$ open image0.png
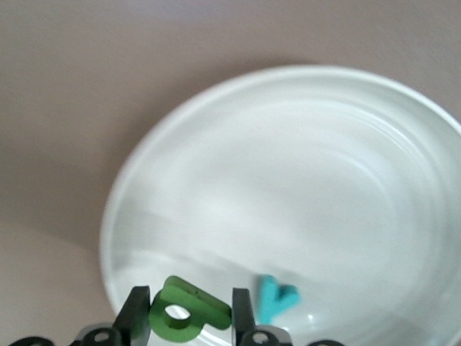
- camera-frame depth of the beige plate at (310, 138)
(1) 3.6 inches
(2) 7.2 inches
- 2
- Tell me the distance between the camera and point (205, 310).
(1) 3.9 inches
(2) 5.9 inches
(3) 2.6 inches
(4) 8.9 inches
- 2
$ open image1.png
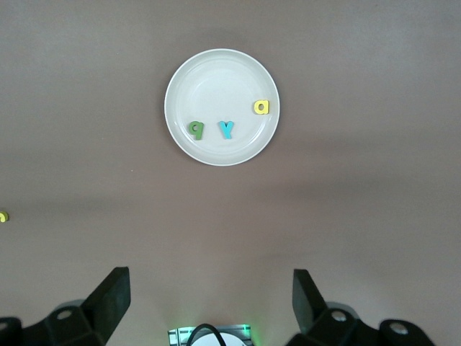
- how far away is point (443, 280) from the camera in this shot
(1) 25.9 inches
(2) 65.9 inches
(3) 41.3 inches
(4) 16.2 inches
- 1
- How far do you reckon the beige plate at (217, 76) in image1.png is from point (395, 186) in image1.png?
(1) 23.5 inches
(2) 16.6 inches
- 2
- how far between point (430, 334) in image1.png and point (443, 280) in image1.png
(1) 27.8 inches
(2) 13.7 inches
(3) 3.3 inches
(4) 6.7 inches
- 4
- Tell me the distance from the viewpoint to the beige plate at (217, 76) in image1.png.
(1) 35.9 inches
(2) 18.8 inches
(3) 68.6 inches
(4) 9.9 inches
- 2
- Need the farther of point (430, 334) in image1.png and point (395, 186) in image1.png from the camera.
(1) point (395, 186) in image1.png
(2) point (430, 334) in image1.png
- 2
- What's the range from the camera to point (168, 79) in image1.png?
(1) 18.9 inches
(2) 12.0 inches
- 1
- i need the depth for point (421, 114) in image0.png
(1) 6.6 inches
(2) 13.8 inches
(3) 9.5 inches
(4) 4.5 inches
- 1
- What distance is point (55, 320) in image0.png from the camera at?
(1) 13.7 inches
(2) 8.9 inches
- 2
